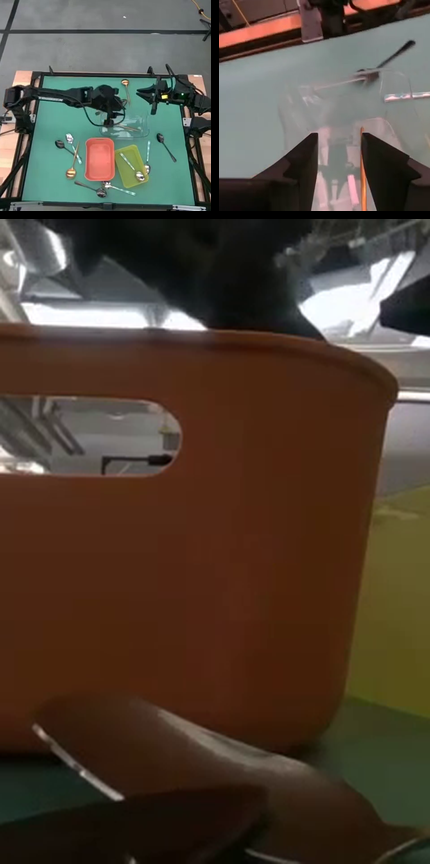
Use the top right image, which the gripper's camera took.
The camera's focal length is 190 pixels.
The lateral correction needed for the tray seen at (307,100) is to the left.
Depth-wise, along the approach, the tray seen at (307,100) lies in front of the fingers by 0.26 metres.
